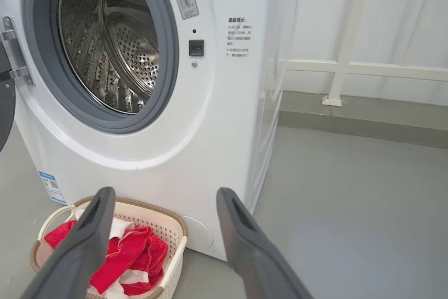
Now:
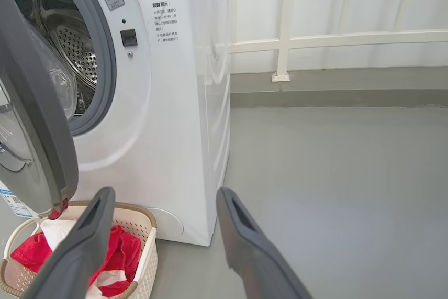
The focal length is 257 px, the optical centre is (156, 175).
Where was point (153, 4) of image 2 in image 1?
[229, 19]
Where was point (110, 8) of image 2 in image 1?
[183, 16]
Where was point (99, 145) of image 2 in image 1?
[144, 147]
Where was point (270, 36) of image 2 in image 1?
[328, 57]
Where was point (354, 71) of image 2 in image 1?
[412, 105]
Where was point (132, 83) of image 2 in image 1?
[190, 92]
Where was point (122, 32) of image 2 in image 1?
[190, 41]
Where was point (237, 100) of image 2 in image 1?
[284, 118]
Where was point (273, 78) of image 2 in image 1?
[324, 101]
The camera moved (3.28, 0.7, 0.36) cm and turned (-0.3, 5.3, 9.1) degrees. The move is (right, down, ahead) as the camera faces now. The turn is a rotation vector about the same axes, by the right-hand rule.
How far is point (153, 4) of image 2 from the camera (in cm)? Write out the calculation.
Match in image 1: (229, 19)
Lens distortion: small
With the camera's turn undone = (229, 19) rotated by (0.3, -5.3, -9.1) degrees = (179, 12)
Disparity in x = 179 - 153 = 26 px
Pixels from centre = 179 - 156 = 23 px
Depth = (focal length · move right - pixels from centre · move ahead) / disparity = (257 · 3.28 - 23 · 0.36) / 26 = (842.96 - 8.28) / 26 = 834.68 / 26 = 32.1 cm
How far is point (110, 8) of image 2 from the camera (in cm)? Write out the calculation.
Match in image 1: (183, 16)
Lens distortion: small
With the camera's turn undone = (183, 16) rotated by (0.3, -5.3, -9.1) degrees = (134, 14)
Disparity in x = 134 - 110 = 24 px
Pixels from centre = 134 - 156 = -22 px
Depth = (focal length · move right - pixels from centre · move ahead) / disparity = (257 · 3.28 - (-22) · 0.36) / 24 = (842.96 - (-7.92)) / 24 = 850.88 / 24 = 35.5 cm
